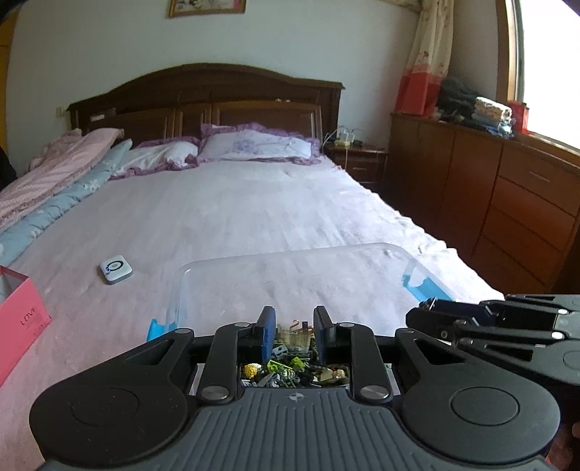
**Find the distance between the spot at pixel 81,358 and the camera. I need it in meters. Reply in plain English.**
0.28 metres or so.

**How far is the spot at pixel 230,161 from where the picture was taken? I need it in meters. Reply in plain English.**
Close to 1.47 metres.

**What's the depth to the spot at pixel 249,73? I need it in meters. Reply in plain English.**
It's roughly 1.59 metres from the lens.

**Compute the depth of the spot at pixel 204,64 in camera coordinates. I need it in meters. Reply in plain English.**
1.49 metres.

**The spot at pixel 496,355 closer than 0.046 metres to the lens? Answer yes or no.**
No

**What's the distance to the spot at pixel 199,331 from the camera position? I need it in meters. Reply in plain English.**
About 0.38 metres from the camera.

